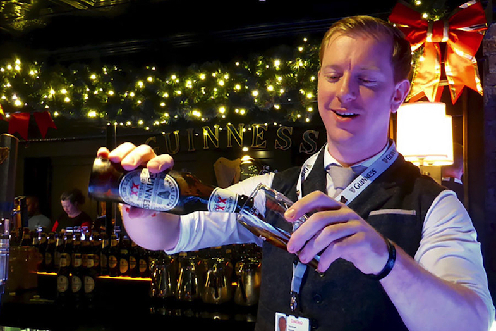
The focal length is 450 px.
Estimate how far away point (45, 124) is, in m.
3.924
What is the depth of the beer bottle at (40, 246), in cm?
368.9
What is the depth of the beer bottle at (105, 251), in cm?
339.5
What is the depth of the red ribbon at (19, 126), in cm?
382.6
